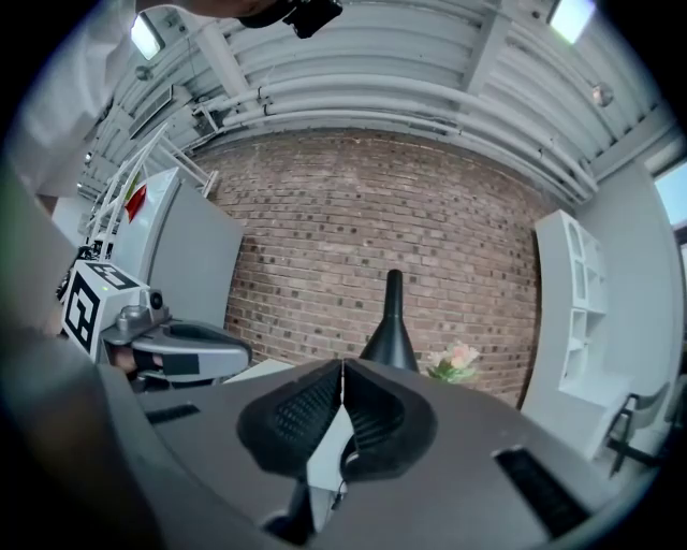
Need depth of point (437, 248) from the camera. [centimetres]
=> 86.7
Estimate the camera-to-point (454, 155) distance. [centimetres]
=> 97.2
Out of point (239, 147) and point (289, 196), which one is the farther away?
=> point (239, 147)
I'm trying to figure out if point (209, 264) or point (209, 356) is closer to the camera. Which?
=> point (209, 356)
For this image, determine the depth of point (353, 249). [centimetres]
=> 90.1
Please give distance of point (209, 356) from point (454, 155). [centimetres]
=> 168.6
